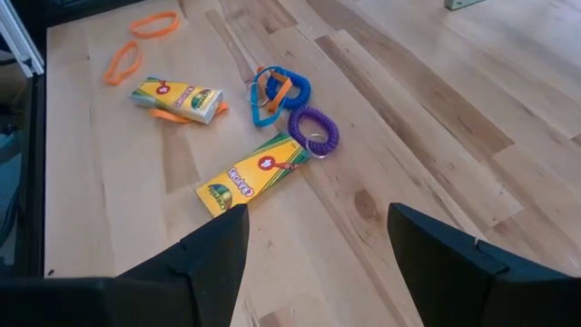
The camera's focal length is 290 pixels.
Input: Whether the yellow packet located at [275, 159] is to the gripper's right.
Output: nope
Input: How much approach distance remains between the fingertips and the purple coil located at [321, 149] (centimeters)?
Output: That'd be 16.0 centimeters.
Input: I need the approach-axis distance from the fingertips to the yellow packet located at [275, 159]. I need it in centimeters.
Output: 14.6 centimeters.
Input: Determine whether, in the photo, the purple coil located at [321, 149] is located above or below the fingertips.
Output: The purple coil located at [321, 149] appears above the fingertips in the photo.
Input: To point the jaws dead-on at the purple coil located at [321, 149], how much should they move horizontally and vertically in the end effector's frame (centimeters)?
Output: Shift 1.1 centimeters right and 2.7 centimeters down.
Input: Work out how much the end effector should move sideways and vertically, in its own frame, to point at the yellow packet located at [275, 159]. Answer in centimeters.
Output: Go 3.0 centimeters left and 3.2 centimeters down.
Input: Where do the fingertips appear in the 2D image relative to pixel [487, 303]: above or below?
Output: In the 2D image, the fingertips are above pixel [487, 303].
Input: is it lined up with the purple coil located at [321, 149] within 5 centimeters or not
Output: yep
